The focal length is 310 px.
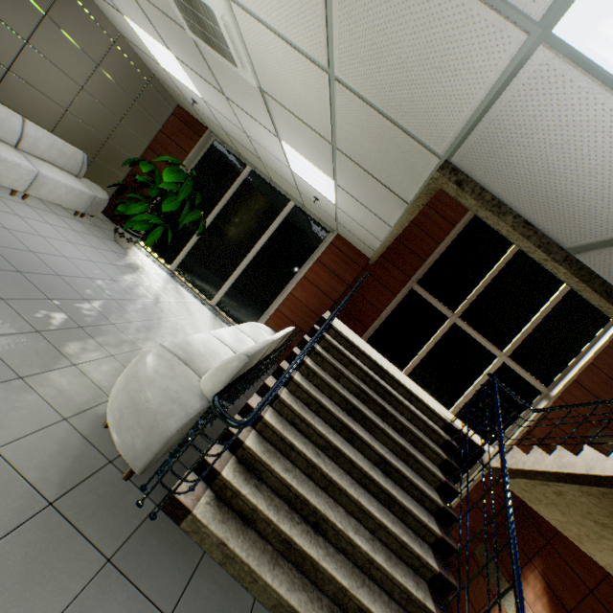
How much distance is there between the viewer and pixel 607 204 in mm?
1492

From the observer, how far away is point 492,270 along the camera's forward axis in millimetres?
6891

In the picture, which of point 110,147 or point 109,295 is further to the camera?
point 110,147

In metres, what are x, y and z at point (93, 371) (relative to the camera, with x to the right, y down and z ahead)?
(-2.13, 0.65, 3.07)

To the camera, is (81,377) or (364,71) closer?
(364,71)

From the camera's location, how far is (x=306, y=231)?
24.2 feet

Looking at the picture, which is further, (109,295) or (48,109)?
(48,109)

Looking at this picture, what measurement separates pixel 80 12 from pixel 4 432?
20.9 feet

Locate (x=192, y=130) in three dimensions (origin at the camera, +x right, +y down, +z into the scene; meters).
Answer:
(-2.76, -4.28, 7.46)

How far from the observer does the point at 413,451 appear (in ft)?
12.7

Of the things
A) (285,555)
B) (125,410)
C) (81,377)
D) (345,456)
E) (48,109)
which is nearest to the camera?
(125,410)

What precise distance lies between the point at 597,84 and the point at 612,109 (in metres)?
0.11

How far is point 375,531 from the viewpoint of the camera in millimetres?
3051

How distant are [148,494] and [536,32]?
3324 millimetres

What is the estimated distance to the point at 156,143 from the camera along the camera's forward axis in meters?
7.57

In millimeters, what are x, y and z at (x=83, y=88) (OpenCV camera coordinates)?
(-4076, -3988, 5609)

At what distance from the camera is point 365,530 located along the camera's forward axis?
9.91 feet

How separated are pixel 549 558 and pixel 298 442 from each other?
19.8 ft

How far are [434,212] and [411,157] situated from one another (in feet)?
16.7

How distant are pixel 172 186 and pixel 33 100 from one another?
2.38m

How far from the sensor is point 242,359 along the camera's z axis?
2.96m

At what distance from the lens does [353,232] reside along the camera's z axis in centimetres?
589

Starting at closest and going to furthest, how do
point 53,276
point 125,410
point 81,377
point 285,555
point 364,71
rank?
point 364,71, point 125,410, point 285,555, point 81,377, point 53,276
